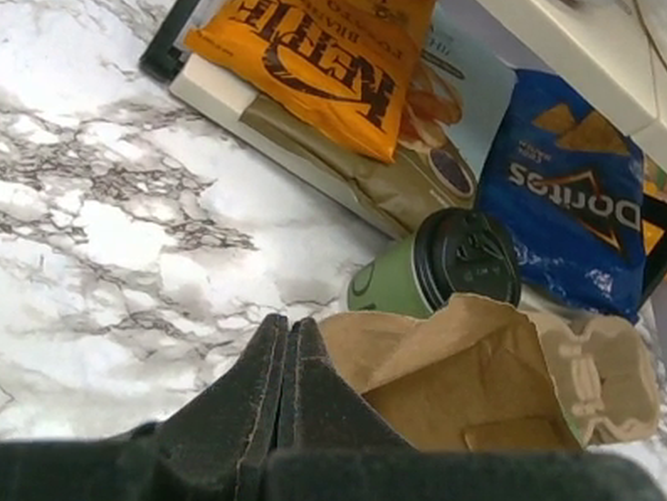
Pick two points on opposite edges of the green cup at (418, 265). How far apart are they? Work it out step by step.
Physical size ≈ 11.6 cm
Opposite edges: (354, 275), (513, 252)
Size in pixels = √((513 − 354)² + (275 − 252)²) = 161 px
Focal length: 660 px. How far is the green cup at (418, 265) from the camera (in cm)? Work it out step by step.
Distance = focal length × physical size ÷ size in pixels = 660 × 11.6 ÷ 161 = 47.6 cm
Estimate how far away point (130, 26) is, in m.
0.480
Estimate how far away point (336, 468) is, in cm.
3.3
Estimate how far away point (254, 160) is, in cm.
50.7
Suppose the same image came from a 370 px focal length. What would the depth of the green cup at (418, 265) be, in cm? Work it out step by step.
Distance = focal length × physical size ÷ size in pixels = 370 × 11.6 ÷ 161 = 26.7 cm
